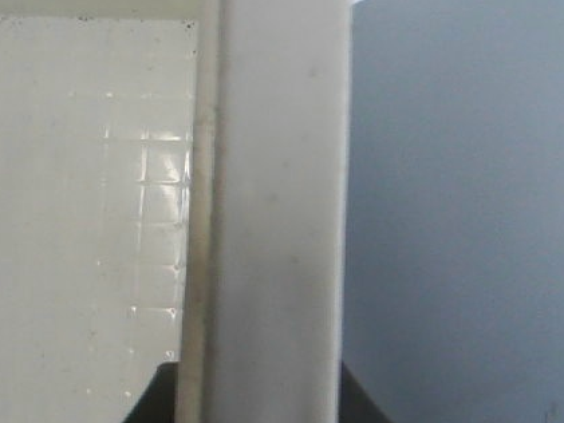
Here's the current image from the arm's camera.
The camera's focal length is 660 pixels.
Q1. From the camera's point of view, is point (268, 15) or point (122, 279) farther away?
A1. Point (122, 279)

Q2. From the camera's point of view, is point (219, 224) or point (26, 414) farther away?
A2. Point (26, 414)

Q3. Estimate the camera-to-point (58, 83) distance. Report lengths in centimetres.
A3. 45.6 centimeters

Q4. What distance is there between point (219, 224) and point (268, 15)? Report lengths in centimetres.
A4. 2.5 centimeters

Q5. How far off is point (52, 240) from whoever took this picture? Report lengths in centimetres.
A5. 42.6 centimeters

